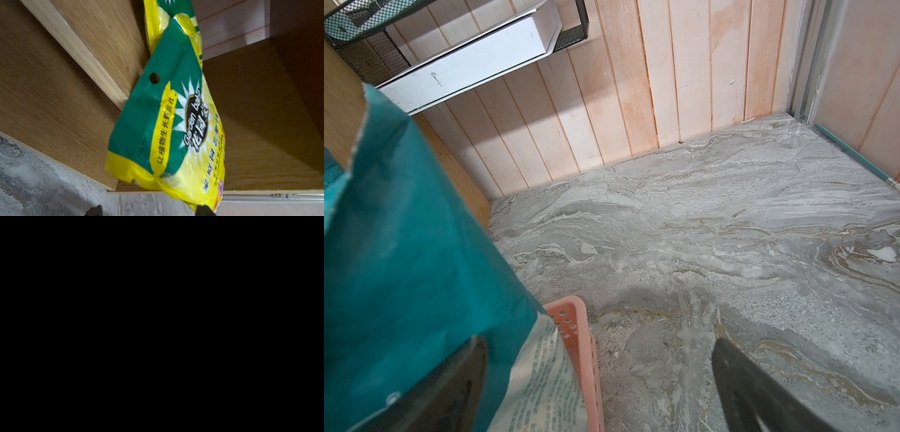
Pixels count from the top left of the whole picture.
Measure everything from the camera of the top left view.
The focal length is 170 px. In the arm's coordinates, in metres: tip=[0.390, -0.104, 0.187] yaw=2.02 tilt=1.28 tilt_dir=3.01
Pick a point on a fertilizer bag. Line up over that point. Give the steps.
Fertilizer bag: at (172, 125)
Spot straight below the gripper: (0, 209)
Error right in the image ≈ -0.002 m
Error up in the image ≈ 0.046 m
Image right, in the arm's axes = (cos(yaw), sin(yaw)) = (cos(2.02), sin(2.02)) = (-0.434, 0.901)
Image up, in the arm's axes = (-sin(yaw), cos(yaw)) = (-0.901, -0.434)
Move = error right × image right + error up × image up = -0.002 × (-0.434, 0.901) + 0.046 × (-0.901, -0.434) = (-0.041, -0.022) m
Goal = tip + move = (0.390, -0.104) + (-0.041, -0.022) = (0.349, -0.126) m
Length of the move = √((-0.041)² + (-0.022)²) = 0.047 m
Lined up before the move (within 0.02 m)? 0.047 ≥ 0.02, so no
